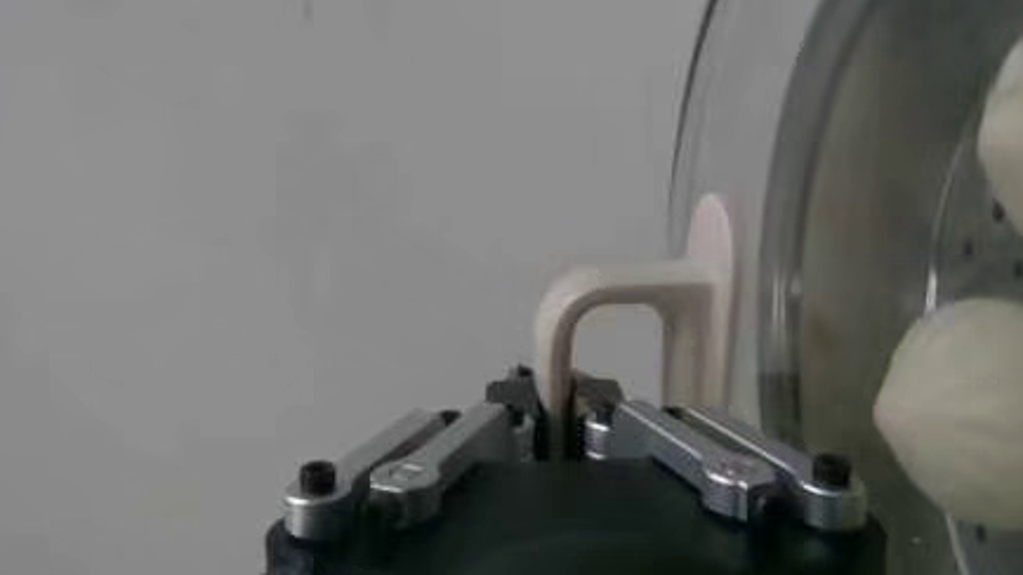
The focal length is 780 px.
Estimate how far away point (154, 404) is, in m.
0.507
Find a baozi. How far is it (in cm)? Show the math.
Location: (981, 413)
Edges: (955, 304), (1011, 528)
Span in the image = sqrt((1011 - 955)^2 + (528 - 304)^2) = 231 px
Real span ≈ 7.3 cm
Distance from the camera = focal length * real span / span in the image = 780 * 7.3 / 231 = 24.6 cm
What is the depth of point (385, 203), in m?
0.497
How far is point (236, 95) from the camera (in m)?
0.491
